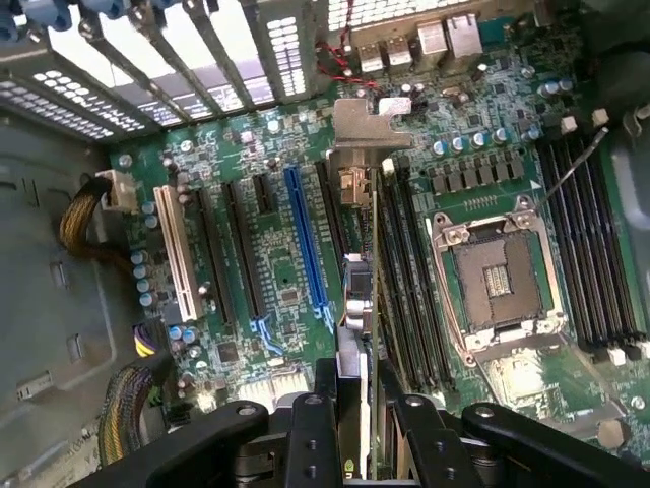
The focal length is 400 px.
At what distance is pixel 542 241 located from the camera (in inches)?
10.14

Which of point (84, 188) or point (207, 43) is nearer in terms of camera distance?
point (207, 43)

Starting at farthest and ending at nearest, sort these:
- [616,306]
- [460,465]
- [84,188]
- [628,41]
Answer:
1. [616,306]
2. [628,41]
3. [84,188]
4. [460,465]

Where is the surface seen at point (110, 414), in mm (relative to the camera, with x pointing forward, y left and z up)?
(178, 97, -75)

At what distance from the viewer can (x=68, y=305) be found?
0.205 metres

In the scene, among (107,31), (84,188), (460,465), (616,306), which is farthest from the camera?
(616,306)

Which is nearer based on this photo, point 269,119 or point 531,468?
point 531,468

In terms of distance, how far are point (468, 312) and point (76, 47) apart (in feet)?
0.814

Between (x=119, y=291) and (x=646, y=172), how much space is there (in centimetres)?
33.2

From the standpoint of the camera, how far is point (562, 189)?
10.09 inches

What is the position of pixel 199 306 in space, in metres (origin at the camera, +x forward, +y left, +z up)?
(0.254, 0.079, -0.037)

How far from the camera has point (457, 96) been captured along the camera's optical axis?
252 millimetres

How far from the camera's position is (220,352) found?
0.855ft

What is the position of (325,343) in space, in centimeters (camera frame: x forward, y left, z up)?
(26.1, -0.1, -6.2)

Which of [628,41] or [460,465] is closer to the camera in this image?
[460,465]

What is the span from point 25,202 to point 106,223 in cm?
5.7

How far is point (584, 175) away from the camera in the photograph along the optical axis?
0.834 ft

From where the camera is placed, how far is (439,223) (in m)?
0.258

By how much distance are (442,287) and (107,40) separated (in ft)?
0.720

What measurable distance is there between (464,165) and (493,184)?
0.023 meters

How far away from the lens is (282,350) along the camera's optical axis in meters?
0.257

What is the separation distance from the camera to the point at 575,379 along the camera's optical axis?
0.851 feet

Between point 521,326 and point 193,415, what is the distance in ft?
0.726
